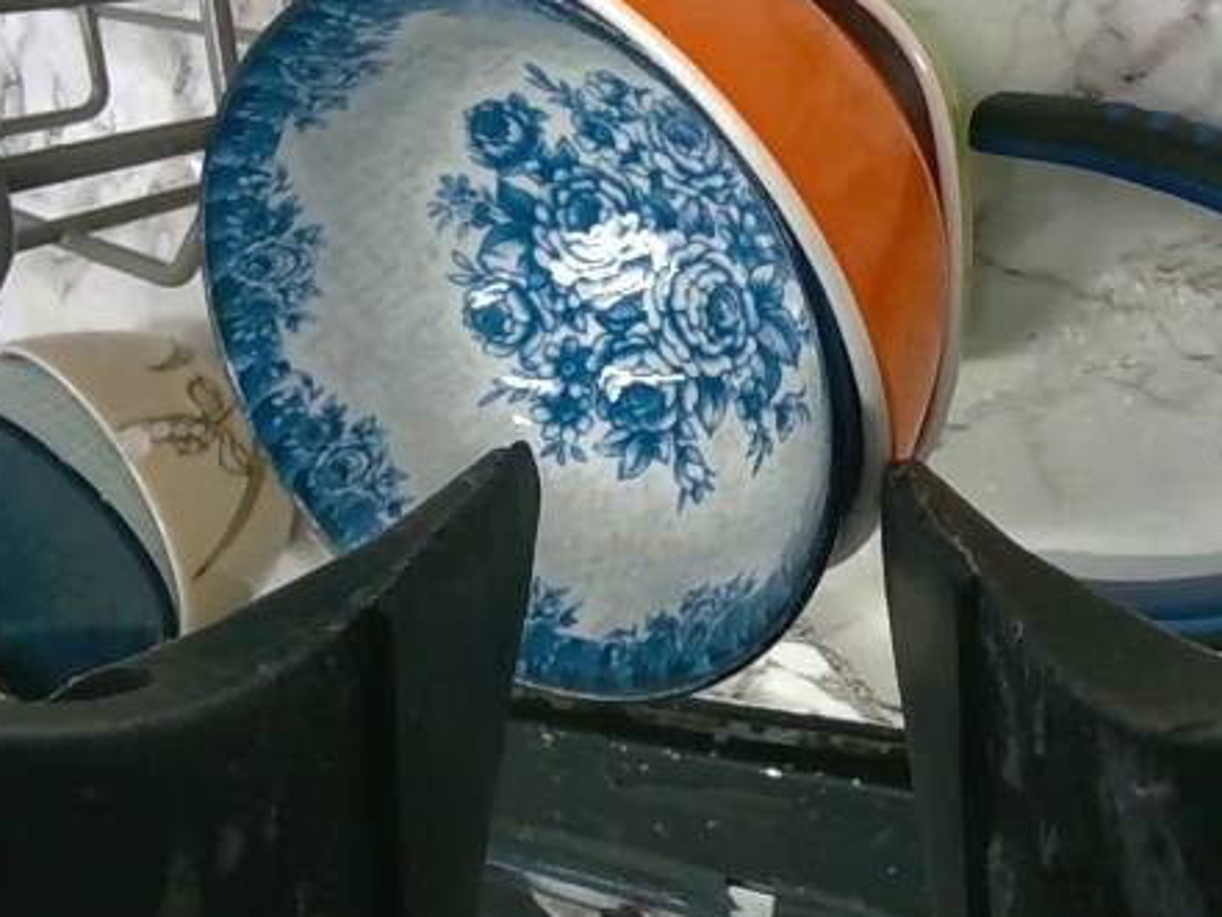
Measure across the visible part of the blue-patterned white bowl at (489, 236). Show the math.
True span ≈ 11.5 cm
Opposite edges: (282, 14), (759, 650)
Span in the image = √((759 − 282)² + (650 − 14)²) = 795 px
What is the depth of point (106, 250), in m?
0.22
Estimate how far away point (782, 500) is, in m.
0.18
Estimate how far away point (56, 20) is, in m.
0.37
